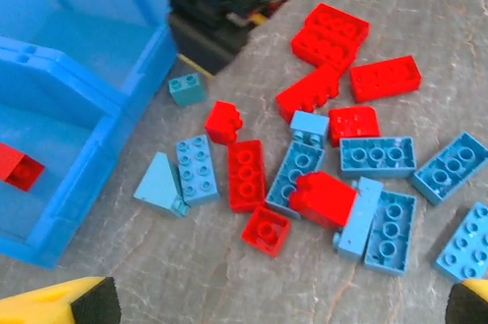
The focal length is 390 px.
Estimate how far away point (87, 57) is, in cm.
47.0
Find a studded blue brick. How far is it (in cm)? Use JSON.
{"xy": [196, 166], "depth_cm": 36.4}
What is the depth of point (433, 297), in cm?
30.6
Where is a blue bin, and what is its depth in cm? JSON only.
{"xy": [84, 23], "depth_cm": 49.7}
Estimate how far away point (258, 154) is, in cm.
36.2
